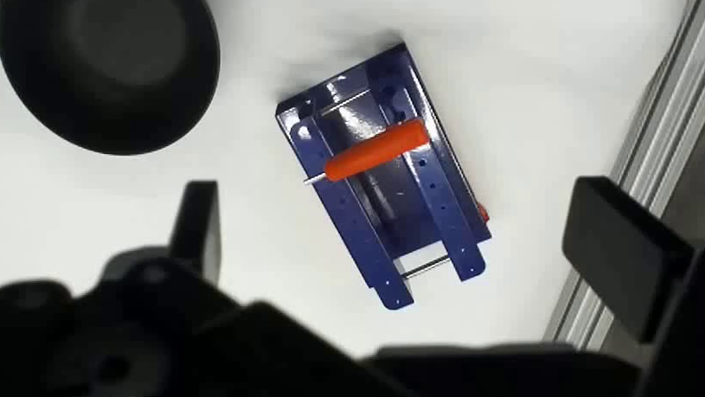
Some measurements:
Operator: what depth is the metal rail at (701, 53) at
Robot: 21.8 in
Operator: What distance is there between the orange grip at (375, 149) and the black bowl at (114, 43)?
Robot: 10.1 in
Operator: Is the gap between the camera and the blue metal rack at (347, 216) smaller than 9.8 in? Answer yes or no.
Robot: no
